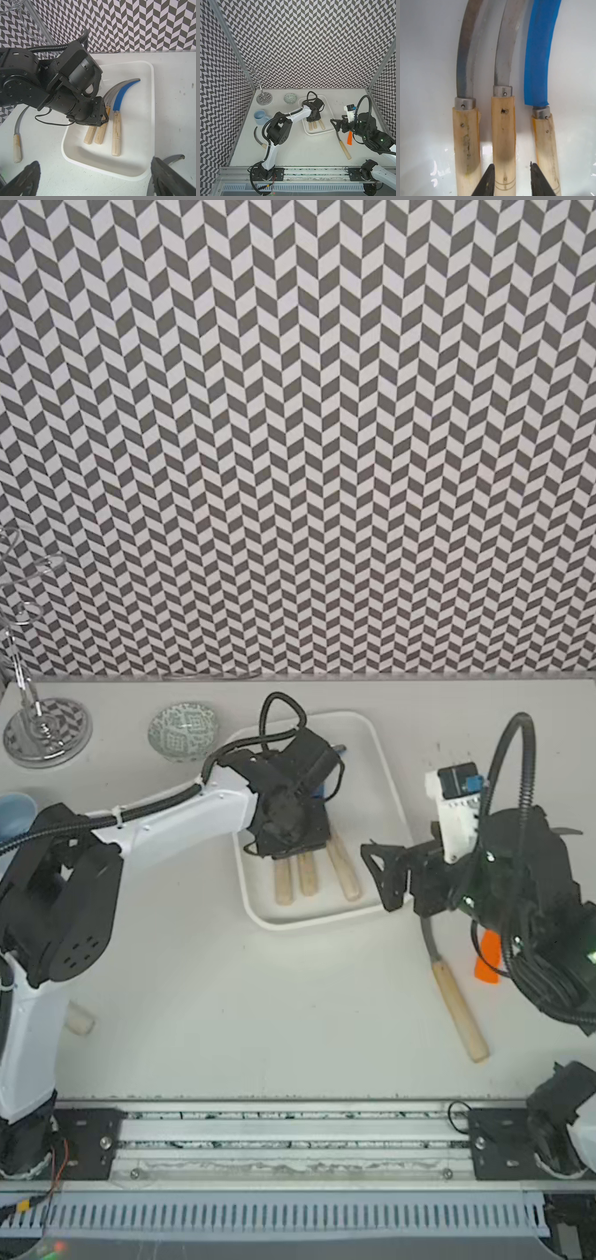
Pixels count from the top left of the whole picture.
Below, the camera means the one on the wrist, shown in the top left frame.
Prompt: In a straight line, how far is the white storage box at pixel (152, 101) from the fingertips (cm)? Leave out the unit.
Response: 26.9

